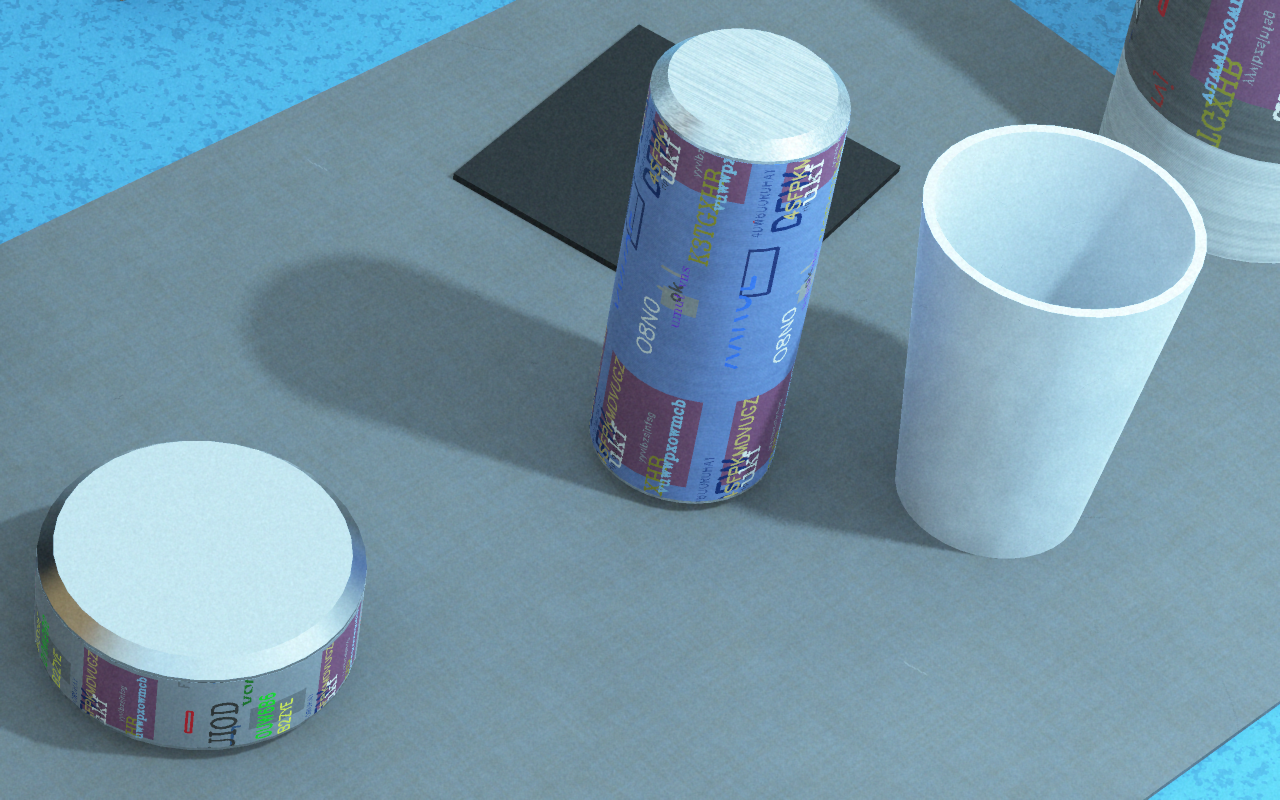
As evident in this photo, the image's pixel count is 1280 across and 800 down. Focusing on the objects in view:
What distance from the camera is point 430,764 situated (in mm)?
994

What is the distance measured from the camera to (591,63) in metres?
1.206

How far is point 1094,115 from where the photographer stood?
4.021 ft

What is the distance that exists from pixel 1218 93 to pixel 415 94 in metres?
0.246

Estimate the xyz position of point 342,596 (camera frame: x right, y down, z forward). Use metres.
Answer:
(-0.076, 0.050, 0.985)

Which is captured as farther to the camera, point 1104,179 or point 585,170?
point 585,170

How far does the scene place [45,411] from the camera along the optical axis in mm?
1067

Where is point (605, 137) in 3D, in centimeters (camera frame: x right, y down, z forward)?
(-1.1, -8.1, 118.1)

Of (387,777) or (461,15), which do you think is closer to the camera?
(387,777)

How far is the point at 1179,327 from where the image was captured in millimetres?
1157

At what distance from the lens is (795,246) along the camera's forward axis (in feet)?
3.316

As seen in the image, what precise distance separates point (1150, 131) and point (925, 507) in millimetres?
167

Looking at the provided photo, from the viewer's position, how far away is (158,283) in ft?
3.643

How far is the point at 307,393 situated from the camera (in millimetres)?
1086

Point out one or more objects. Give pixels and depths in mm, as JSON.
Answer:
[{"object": "can", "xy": [198, 594], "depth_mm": 978}]

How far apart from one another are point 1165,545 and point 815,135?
181 millimetres

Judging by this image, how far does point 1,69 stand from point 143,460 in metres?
0.210
